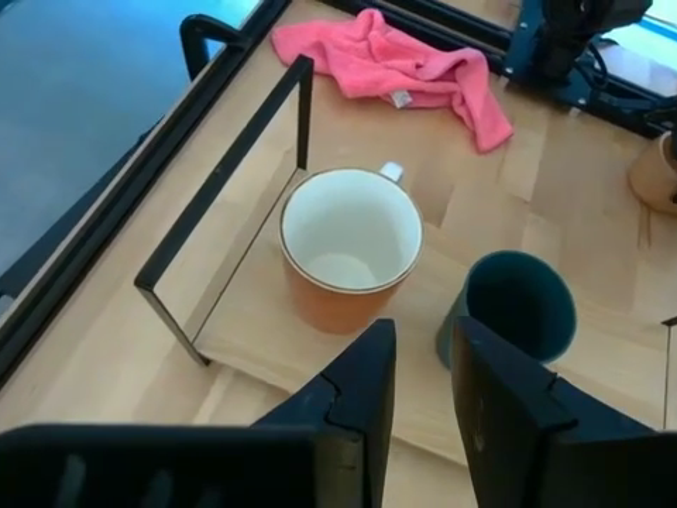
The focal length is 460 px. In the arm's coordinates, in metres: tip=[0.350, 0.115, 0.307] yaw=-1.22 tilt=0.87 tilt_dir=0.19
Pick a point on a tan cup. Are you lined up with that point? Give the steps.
Tan cup: at (353, 225)
Going straight down, the gripper lands at: (325, 461)
Error right in the picture ~ -0.003 m
Error up in the picture ~ 0.128 m
Picture right, in the arm's axes = (cos(yaw), sin(yaw)) = (cos(-1.22), sin(-1.22)) = (0.344, -0.939)
Picture up, in the arm's axes = (-sin(yaw), cos(yaw)) = (0.939, 0.344)
Move = error right * picture right + error up * picture up = -0.003 * (0.344, -0.939) + 0.128 * (0.939, 0.344) = (0.119, 0.047) m
Target = tip + move = (0.350, 0.115) + (0.119, 0.047) = (0.469, 0.162) m
Distance to move = sqrt(0.119**2 + 0.047**2) = 0.128 m
Lined up (within 0.02 m)? 0.128 >= 0.02, so no
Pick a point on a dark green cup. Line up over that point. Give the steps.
Dark green cup: at (515, 297)
Going straight down, the gripper lands at: (325, 461)
Error right in the picture ~ 0.134 m
Error up in the picture ~ 0.113 m
Picture right, in the arm's axes = (cos(yaw), sin(yaw)) = (cos(-1.22), sin(-1.22)) = (0.344, -0.939)
Picture up, in the arm's axes = (-sin(yaw), cos(yaw)) = (0.939, 0.344)
Move = error right * picture right + error up * picture up = 0.134 * (0.344, -0.939) + 0.113 * (0.939, 0.344) = (0.152, -0.087) m
Target = tip + move = (0.350, 0.115) + (0.152, -0.087) = (0.502, 0.028) m
Distance to move = sqrt(0.152**2 + (-0.087)**2) = 0.175 m
Lined up before the move (within 0.02 m)? 0.175 >= 0.02, so no
